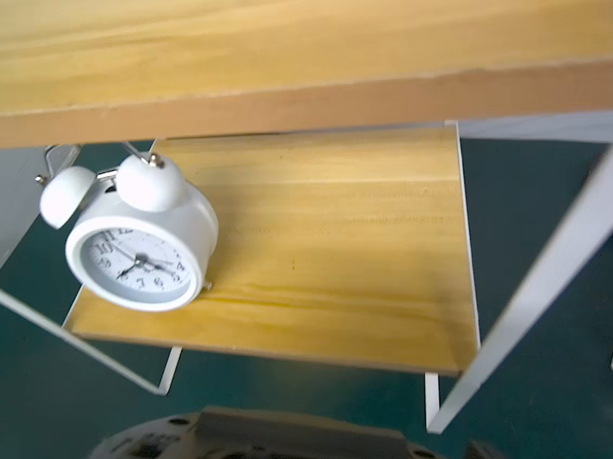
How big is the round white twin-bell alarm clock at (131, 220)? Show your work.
Real size ~ 8.9 cm
Edges: (105, 172), (179, 307)
Size in pixels = sqrt((179 - 105)**2 + (307 - 172)**2) = 154 px
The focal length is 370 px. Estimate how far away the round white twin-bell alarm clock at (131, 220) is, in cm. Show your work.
Distance = focal length * real size / size in pixels = 370 * 8.9 / 154 = 21.4 cm
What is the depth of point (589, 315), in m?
0.37
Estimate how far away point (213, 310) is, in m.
0.26
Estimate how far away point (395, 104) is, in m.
0.09
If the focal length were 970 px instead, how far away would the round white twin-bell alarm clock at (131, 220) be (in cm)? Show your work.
Distance = focal length * real size / size in pixels = 970 * 8.9 / 154 = 56.1 cm
